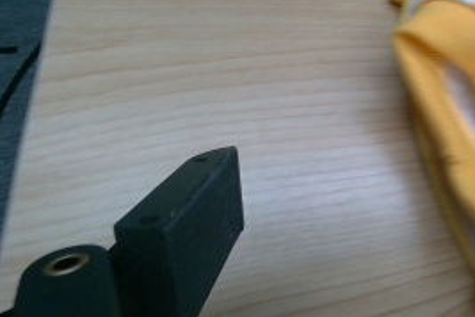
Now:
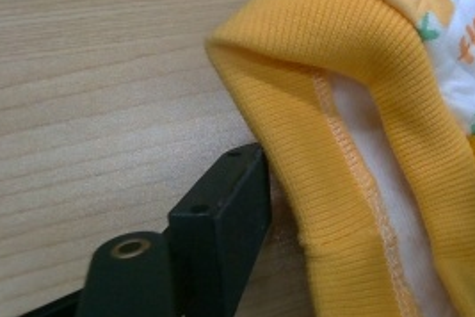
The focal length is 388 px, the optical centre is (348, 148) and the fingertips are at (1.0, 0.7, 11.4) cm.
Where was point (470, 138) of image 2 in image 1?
out of view
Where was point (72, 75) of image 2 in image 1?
[269, 56]
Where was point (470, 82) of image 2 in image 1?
out of view
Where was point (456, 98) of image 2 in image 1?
out of view
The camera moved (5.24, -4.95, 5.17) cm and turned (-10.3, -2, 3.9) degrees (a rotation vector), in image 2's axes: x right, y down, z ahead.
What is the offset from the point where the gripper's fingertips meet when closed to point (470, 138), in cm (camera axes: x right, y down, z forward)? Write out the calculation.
Match in image 1: out of view, so can't triangulate
Estimated depth: about 10.6 cm
Right of the camera = (x - centre x) * depth / focal length = (470 - 348) * 10.6 / 388 = 3.3 cm
Down from the camera = (y - centre y) * depth / focal length = (138 - 148) * 10.6 / 388 = -0.3 cm
Offset = (right, down, depth) - fingertips = (3.3, -0.3, 10.6) - (1.0, 0.7, 11.4) = (2.3, -1.0, -0.8) cm
Is that point where the fingertips would close? maybe
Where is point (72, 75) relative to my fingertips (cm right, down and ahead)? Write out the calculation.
Match in image 1: (269, 56)
Lens distortion: small
Without the rotation = (269, 56) rotated by (10.3, 2, -3.9) degrees = (270, -15)
Disparity in x = 270 - 72 = 198 px
Pixels from centre = 270 - 348 = -78 px
Depth = (focal length * move right - pixels from centre * move ahead) / disparity = (388 * 5.24 - (-78) * 5.17) / 198 = (2033.12 - (-403.26)) / 198 = 2436.38 / 198 = 12.3 cm
Right of the camera: about -8.9 cm
Down from the camera: about -2.3 cm
Offset = (right, down, depth) - fingertips = (-8.9, -2.3, 12.3) - (1.0, 0.7, 11.4) = (-9.9, -3.0, 0.9) cm
Is that point where the fingertips would close? no
